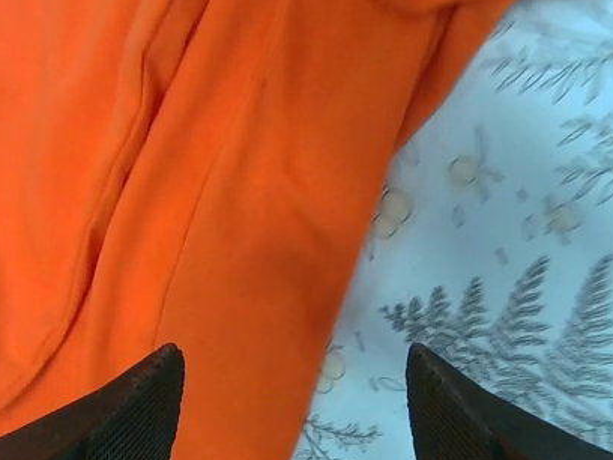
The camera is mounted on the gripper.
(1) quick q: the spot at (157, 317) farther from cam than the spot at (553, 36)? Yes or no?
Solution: yes
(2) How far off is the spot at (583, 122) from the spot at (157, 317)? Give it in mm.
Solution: roughly 153 millimetres
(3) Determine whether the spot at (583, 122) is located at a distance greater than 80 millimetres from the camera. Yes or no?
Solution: yes
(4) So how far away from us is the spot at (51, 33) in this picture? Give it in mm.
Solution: roughly 224 millimetres
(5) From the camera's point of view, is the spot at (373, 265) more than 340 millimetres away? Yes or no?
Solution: no
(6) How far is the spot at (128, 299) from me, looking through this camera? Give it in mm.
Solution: roughly 216 millimetres
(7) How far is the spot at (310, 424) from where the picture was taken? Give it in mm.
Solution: roughly 210 millimetres
